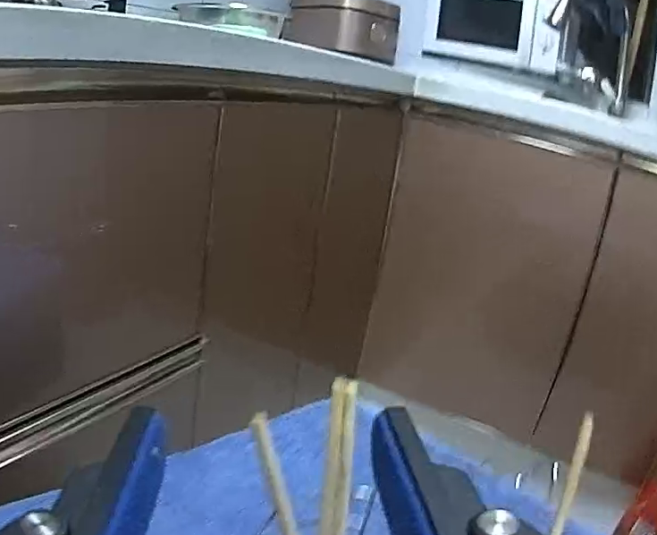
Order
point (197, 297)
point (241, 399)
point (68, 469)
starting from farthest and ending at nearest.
point (241, 399), point (197, 297), point (68, 469)

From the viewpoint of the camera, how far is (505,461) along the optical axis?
1177 millimetres

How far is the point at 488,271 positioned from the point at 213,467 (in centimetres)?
83.0

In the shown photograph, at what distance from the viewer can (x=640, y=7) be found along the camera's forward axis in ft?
3.901

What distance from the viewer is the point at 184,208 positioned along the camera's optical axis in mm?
602

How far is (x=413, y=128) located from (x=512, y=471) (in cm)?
80.8

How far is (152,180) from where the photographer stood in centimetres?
54.1

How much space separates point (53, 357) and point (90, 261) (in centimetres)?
10.3

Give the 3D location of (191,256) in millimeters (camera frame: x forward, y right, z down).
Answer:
(638, -162, -14)

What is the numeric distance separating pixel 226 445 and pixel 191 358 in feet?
0.877

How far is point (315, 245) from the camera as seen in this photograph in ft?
3.024

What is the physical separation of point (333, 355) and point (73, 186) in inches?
30.86

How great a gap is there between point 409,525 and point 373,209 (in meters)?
1.035

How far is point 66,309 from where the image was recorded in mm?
484

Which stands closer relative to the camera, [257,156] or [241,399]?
[257,156]

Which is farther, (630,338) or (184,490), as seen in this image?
(630,338)

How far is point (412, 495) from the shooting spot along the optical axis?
9.2 cm

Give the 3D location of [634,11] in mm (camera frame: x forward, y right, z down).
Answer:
(1285, 906, -734)

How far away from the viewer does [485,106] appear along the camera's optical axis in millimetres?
1026

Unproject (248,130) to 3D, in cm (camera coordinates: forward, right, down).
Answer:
(66.1, -9.7, -17.1)

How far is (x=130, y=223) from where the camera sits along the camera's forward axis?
0.530 m

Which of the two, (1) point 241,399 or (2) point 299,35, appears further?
(2) point 299,35

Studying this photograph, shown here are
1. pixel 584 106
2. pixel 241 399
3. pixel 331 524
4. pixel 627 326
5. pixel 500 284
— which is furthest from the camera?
pixel 584 106
